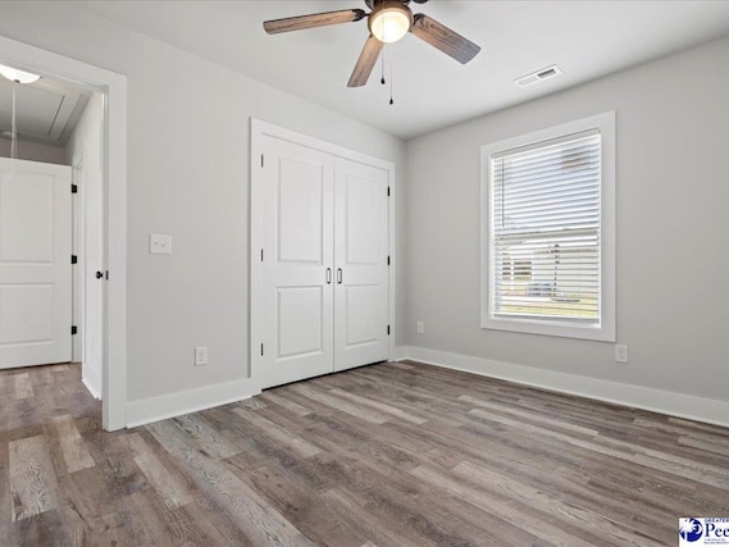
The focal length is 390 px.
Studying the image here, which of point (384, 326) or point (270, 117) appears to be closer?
point (270, 117)

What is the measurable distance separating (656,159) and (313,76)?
8.58ft

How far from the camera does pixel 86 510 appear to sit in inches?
60.3

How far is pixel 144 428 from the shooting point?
7.74 feet

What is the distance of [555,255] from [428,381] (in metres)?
1.56

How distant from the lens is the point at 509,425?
2490 mm

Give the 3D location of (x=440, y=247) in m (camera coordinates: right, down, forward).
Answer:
(0.81, -0.28, 4.16)

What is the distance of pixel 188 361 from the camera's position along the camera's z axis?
269 cm

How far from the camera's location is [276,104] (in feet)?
10.7

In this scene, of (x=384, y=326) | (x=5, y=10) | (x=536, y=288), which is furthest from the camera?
(x=384, y=326)

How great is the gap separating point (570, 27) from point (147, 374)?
11.4 feet

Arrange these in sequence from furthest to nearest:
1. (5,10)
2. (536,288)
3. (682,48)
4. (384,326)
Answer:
(384,326), (536,288), (682,48), (5,10)

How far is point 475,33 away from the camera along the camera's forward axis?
98.4 inches

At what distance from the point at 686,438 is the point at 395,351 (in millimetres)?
2562

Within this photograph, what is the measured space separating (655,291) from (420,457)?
213cm

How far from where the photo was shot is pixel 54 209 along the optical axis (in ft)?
13.6

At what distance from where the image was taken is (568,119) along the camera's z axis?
10.6 ft

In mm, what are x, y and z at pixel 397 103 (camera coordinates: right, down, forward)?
(300, -1553, 3519)

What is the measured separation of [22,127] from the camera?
13.4 feet

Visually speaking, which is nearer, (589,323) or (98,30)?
(98,30)

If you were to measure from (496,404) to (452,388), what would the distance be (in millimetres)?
451

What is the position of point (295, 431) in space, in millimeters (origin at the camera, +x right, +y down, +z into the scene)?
(-428, 970, 2361)
